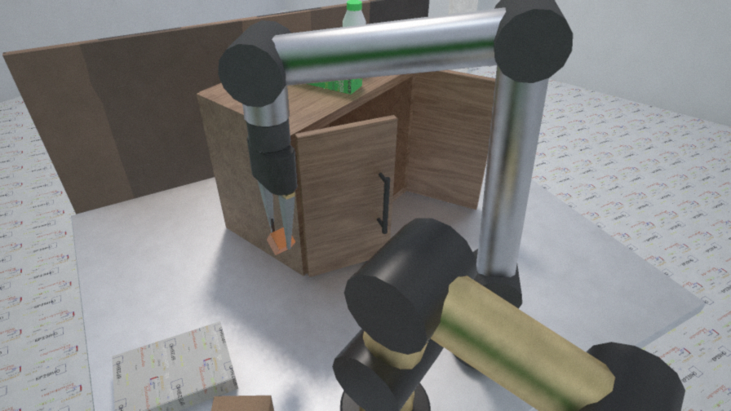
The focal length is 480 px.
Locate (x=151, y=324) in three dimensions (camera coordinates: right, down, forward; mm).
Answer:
(-392, 218, 882)

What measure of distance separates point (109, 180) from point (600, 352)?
1208 millimetres

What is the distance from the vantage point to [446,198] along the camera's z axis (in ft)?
3.845

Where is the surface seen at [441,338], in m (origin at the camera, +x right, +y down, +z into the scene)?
(0.081, 0.141, 0.508)

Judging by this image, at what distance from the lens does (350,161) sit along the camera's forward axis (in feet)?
2.767

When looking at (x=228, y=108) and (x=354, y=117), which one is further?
(x=354, y=117)

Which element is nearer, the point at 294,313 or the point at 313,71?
the point at 313,71

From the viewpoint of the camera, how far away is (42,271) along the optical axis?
80.37 inches

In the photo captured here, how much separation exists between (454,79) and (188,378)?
2.435 feet

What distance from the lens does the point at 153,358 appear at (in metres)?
0.789

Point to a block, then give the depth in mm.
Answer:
(278, 241), 744 mm

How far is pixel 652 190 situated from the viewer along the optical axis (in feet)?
8.416

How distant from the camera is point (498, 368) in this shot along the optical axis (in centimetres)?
49.3

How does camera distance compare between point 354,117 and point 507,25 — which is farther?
point 354,117

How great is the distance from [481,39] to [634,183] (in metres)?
2.505

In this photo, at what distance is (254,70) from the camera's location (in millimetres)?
543

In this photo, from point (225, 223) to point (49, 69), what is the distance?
51.2cm

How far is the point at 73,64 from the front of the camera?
107.8 cm
